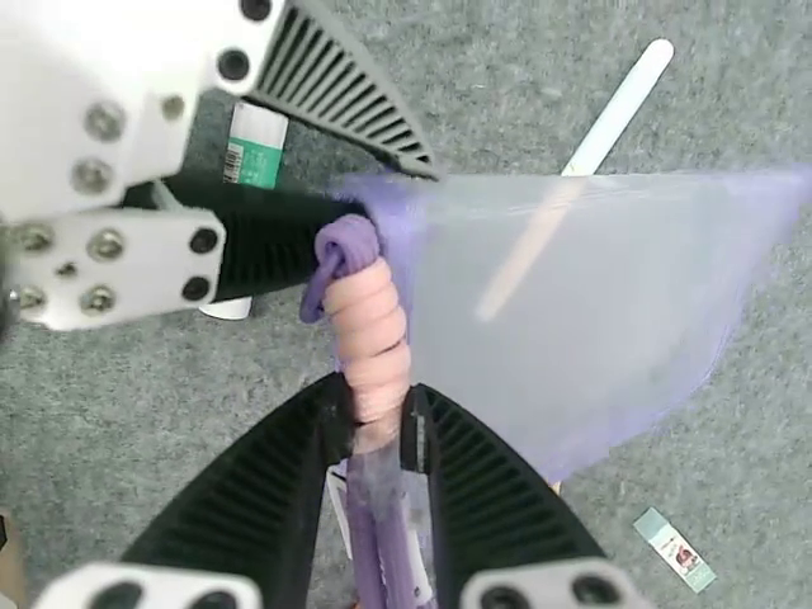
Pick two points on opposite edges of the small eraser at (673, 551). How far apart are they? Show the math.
True size ≈ 1.8 cm
Edges: (663, 561), (686, 539)
Size in the image = √((686 - 663)² + (561 - 539)²) = 32 px
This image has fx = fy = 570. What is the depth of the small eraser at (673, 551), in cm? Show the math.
Distance from the camera = focal length · true size / size in the image = 570 · 1.8 / 32 = 32.1 cm
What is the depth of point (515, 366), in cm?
25.8
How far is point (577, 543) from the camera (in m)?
0.083
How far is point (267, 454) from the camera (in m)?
0.097
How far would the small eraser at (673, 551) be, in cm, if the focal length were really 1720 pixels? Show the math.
Distance from the camera = focal length · true size / size in the image = 1720 · 1.8 / 32 = 96.8 cm
